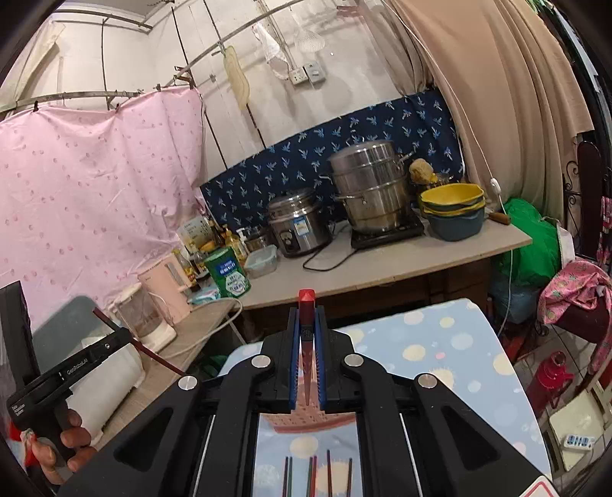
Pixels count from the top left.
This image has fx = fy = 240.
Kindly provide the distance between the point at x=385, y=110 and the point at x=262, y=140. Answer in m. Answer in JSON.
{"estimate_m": 0.693}
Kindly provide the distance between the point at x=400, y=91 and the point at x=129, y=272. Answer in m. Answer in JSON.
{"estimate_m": 1.563}
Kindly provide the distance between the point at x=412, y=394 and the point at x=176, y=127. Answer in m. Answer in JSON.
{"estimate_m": 1.491}
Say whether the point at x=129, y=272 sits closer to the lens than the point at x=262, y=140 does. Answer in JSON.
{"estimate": true}
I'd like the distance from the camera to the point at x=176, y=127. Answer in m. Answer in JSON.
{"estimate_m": 1.057}
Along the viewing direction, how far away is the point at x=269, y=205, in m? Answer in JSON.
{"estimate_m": 1.016}
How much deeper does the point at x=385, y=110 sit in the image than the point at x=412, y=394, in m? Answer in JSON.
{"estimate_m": 0.866}
